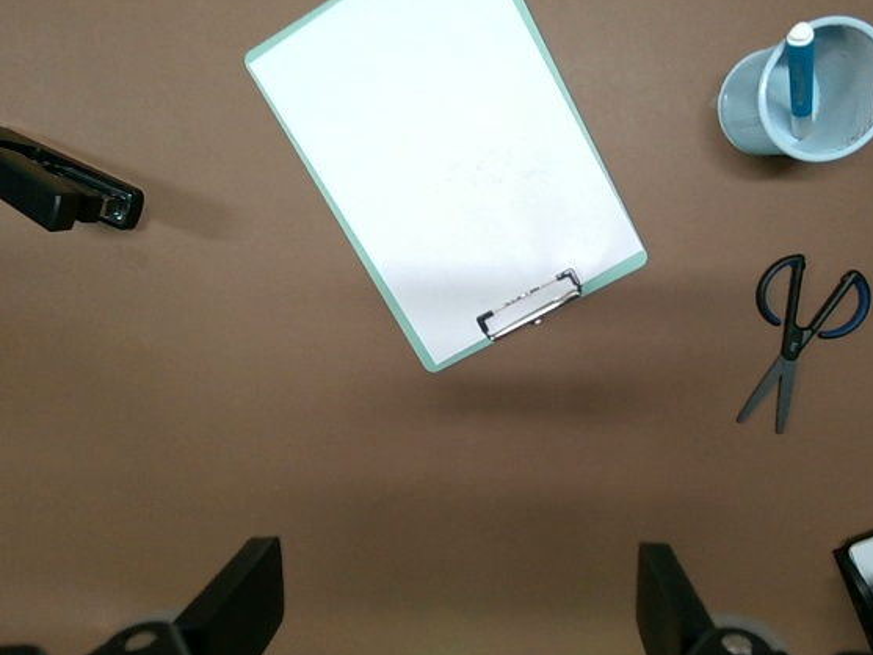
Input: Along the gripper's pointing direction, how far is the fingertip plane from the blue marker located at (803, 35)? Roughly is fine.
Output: roughly 23 cm
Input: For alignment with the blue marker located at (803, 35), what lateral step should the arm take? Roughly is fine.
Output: right 20 cm
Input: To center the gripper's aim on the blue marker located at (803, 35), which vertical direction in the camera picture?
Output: up
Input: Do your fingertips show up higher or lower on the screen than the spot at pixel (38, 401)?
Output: lower
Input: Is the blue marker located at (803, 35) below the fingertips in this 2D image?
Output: no
